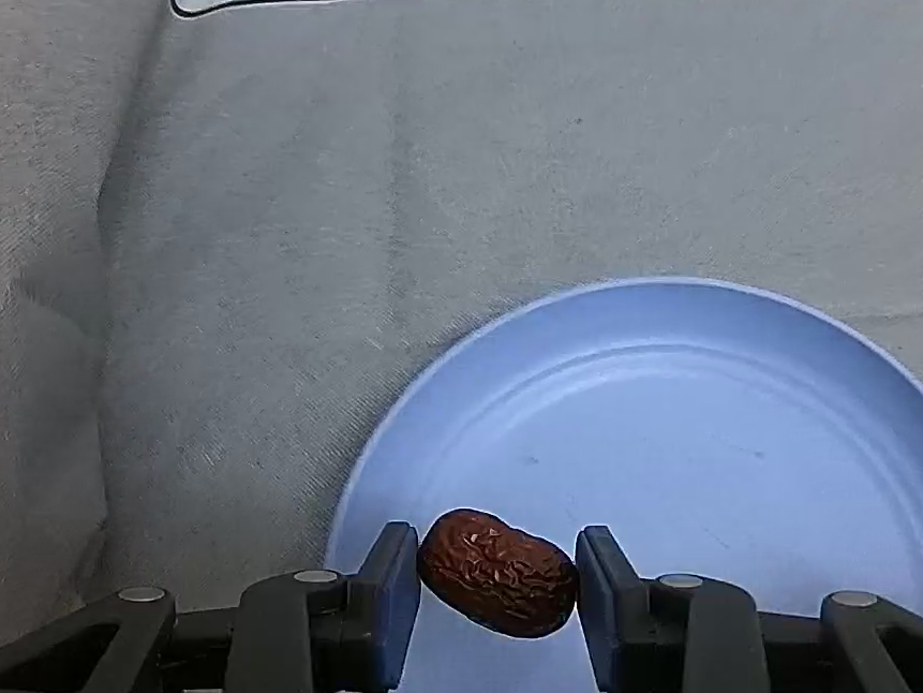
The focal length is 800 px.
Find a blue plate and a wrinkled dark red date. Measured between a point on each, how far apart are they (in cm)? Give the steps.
Blue plate: at (739, 385), depth: about 24.2 cm
Wrinkled dark red date: at (499, 573), depth: about 14.0 cm
Gap in the image plane: about 8.0 cm
Depth gap = 24.2 - 14.0 = 10.2 cm
Straight-line distance = sqrt(gap in the image plane^2 + depth gap^2) = sqrt(8.0^2 + 10.2^2) = 13.0 cm
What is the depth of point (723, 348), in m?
0.244
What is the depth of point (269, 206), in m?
0.292
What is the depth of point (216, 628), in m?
0.099
